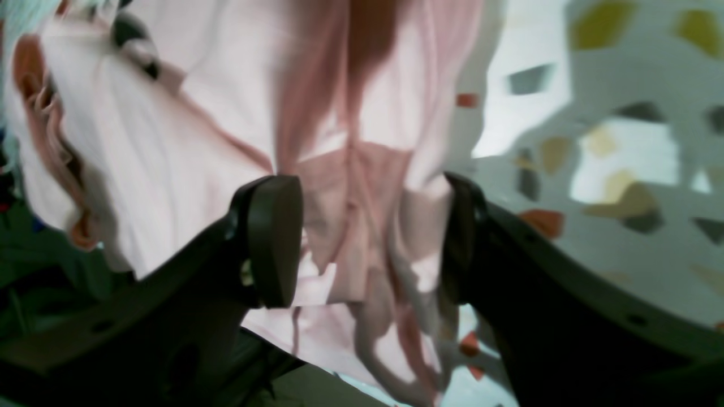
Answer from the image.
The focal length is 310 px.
Q: How far do you reckon pixel (484, 222) is from pixel (177, 285)? Use m.
A: 0.073
Q: How much distance separates the camera from pixel (484, 222)? Use m.
A: 0.081
Q: How far away does pixel (177, 285) sit from the point where this was shot? Use m.
A: 0.063
